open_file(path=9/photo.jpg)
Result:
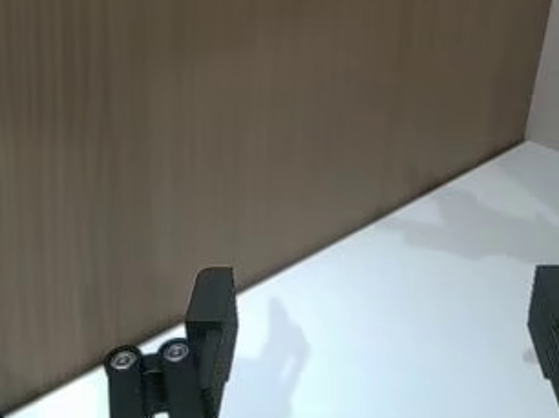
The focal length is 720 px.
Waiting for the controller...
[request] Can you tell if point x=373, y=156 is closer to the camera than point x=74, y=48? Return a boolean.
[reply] false
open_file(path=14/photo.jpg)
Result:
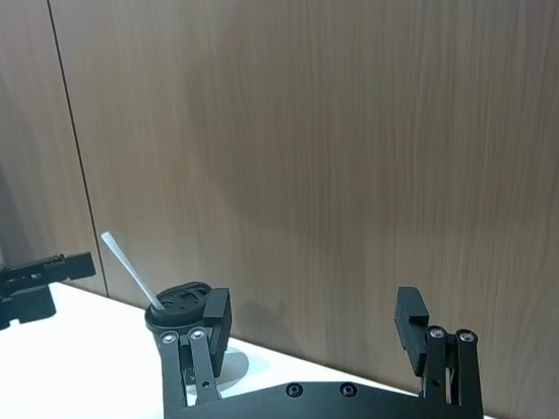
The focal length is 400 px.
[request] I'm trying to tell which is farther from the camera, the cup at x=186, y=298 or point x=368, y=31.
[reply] the cup at x=186, y=298
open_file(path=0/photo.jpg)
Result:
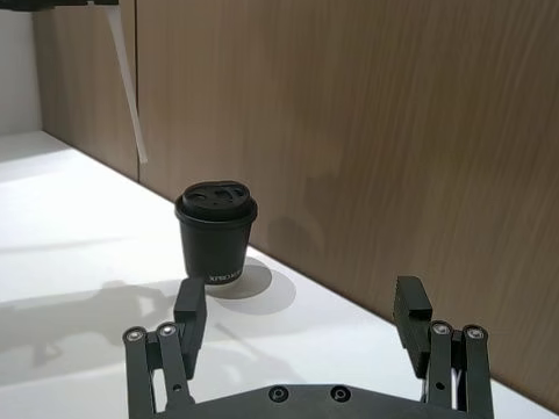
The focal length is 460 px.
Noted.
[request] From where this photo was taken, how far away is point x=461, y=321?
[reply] roughly 43.8 centimeters
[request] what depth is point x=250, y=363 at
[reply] roughly 41.9 centimeters
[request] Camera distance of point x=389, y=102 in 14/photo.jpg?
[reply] roughly 36.4 centimeters
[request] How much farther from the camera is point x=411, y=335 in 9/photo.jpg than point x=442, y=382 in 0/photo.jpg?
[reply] 35.4 centimeters
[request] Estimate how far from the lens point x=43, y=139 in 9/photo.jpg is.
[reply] roughly 37.7 centimeters
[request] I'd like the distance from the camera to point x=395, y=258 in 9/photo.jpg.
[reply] roughly 57.2 centimeters
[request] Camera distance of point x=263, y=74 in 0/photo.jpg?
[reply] roughly 51.4 centimeters
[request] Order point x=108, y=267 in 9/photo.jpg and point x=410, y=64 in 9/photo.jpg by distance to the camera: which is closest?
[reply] point x=108, y=267 in 9/photo.jpg
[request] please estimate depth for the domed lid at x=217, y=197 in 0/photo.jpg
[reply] roughly 48.1 centimeters
